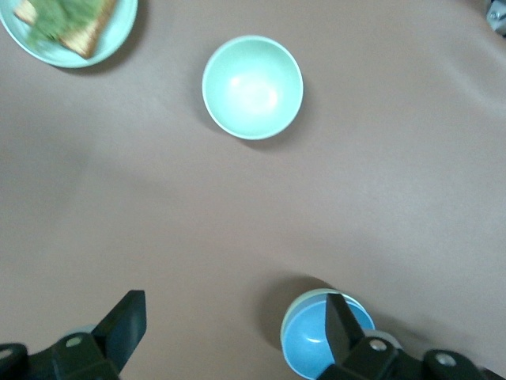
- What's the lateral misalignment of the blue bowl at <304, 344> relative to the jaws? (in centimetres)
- 8.6 centimetres right
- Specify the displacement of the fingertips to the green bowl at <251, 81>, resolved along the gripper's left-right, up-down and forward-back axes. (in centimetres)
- 0.4 centimetres right, then 20.2 centimetres up, then 30.7 centimetres forward
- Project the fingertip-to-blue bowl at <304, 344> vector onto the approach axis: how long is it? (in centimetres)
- ~29.2 centimetres
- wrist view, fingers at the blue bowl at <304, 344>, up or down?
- down
